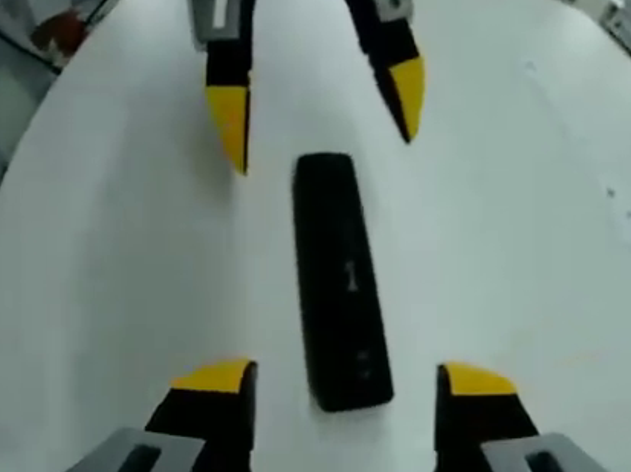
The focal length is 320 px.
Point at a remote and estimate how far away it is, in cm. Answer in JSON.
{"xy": [339, 277], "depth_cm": 16.6}
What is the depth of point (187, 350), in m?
0.15
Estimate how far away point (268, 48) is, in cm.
28.5
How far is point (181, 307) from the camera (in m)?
0.16
